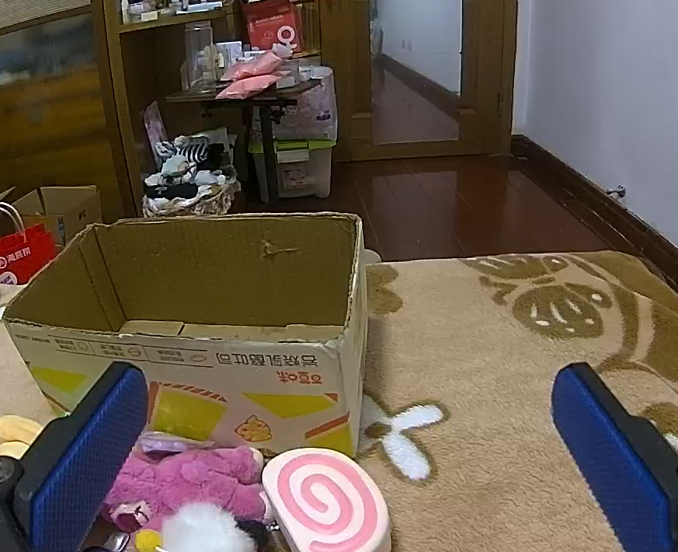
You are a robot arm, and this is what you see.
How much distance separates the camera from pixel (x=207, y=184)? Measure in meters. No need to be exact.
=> about 1.34 m
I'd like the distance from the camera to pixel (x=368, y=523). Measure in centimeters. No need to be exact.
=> about 21 cm
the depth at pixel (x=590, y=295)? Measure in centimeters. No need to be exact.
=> about 43 cm
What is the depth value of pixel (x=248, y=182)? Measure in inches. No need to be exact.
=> about 65 in
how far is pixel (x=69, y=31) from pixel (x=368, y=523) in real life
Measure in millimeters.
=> about 1534 mm
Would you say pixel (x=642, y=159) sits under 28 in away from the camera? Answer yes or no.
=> no
